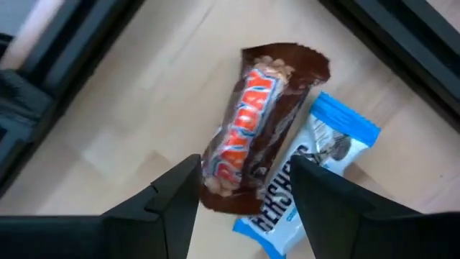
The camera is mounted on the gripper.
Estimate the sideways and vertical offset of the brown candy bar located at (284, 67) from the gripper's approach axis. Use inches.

right 0.6 inches, then up 1.7 inches

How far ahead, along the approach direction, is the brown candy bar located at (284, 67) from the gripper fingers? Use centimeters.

around 1.2 centimeters

